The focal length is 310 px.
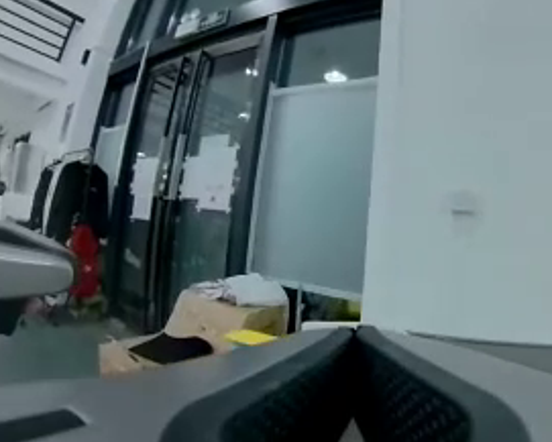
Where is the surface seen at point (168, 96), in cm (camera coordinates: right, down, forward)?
(-106.3, -113.3, 281.5)

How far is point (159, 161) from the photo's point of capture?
2.69 m

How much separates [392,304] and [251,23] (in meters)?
2.26

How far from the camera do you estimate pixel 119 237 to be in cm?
306.1

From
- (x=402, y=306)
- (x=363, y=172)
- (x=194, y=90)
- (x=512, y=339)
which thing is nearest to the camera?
(x=512, y=339)

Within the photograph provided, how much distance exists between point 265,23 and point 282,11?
0.20 metres

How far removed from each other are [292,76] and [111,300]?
2.75 metres

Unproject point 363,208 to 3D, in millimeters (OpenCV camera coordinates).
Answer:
(471, -62, 1624)

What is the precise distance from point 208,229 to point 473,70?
198.9 cm

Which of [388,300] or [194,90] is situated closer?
[388,300]

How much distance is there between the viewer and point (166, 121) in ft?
9.02

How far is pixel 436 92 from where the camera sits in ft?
3.50

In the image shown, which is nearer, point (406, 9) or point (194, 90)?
point (406, 9)

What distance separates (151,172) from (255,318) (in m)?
1.89

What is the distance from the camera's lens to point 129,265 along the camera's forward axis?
296.7 cm

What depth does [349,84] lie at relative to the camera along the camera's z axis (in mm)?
1714

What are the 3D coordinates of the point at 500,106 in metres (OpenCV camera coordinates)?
(0.844, -0.434, 0.909)

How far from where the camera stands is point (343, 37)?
178.8 centimetres

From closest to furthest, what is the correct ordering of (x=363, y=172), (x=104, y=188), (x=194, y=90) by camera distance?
1. (x=363, y=172)
2. (x=194, y=90)
3. (x=104, y=188)

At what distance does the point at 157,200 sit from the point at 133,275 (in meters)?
0.78

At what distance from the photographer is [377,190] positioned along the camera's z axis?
3.984ft

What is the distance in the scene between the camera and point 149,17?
337.0 centimetres

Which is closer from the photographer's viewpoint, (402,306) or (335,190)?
(402,306)
